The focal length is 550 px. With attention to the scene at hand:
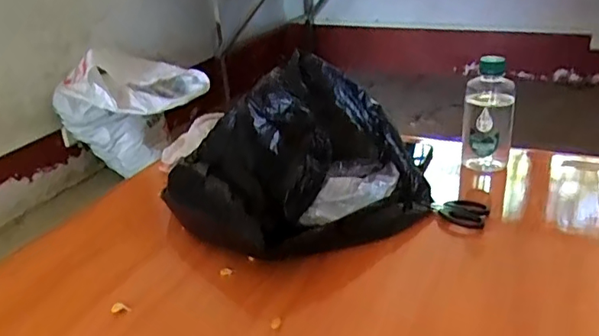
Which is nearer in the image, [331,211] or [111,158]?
[331,211]

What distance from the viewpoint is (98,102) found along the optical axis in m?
2.13

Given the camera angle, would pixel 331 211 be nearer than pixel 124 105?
Yes

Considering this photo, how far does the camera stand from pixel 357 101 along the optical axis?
0.71 meters

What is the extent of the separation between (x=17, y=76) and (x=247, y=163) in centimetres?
180.7

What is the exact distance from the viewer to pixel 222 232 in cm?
58.1

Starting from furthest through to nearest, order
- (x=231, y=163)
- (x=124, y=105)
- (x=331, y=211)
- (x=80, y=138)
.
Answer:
(x=80, y=138) → (x=124, y=105) → (x=231, y=163) → (x=331, y=211)

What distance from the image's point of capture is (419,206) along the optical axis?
0.65 metres

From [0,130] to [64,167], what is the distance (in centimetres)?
33.8

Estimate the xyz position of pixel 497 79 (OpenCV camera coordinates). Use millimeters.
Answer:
(255, -114, 712)

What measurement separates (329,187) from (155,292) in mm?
229

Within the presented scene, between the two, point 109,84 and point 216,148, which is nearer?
point 216,148

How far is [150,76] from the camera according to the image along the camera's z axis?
2247 millimetres

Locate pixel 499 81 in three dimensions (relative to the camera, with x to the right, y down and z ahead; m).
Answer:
(0.259, -0.112, 0.715)

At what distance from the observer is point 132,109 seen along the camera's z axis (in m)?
2.11

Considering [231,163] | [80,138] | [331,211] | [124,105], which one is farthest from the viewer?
[80,138]

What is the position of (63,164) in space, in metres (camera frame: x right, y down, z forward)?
(-1.039, -0.015, 2.428)

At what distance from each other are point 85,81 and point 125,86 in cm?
15.0

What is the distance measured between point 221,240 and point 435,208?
0.26m

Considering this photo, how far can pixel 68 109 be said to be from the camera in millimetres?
2229

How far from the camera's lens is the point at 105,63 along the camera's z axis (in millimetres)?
2139

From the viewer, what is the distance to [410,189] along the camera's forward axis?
2.236ft

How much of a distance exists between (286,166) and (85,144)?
2.01m
